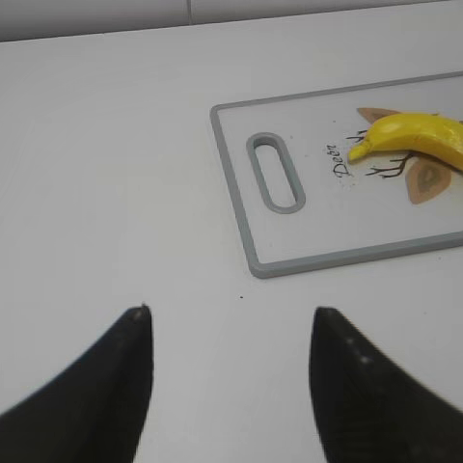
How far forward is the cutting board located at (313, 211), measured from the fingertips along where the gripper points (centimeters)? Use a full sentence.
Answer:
Projected onto the approach axis, the distance from the fingertips to the cutting board located at (313, 211) comes to 30.3 cm.
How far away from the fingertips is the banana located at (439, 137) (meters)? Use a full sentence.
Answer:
Distance from the claw tips to the banana located at (439, 137) is estimated at 0.396 m.
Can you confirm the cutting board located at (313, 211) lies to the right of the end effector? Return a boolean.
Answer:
True
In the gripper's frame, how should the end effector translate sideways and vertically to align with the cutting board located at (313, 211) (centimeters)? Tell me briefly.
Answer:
The gripper should go 7.8 cm right and 7.3 cm down.
